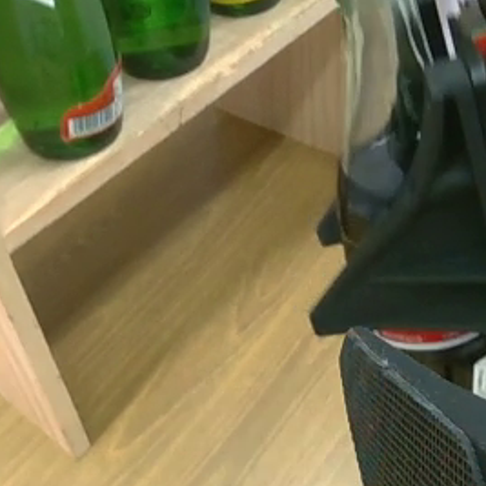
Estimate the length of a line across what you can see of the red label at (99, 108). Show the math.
Physical span ≈ 4.1 cm
Edges: (64, 141), (120, 89)
Apparent span = √((120 − 64)² + (141 − 89)²) = 76 px
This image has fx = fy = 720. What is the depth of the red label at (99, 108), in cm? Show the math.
Distance = focal length × physical span / apparent span = 720 × 4.1 / 76 = 38.8 cm
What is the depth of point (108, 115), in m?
0.39
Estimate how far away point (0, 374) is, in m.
0.50
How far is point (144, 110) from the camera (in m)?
0.42
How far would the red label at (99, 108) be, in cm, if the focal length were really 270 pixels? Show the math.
Distance = focal length × physical span / apparent span = 270 × 4.1 / 76 = 14.6 cm
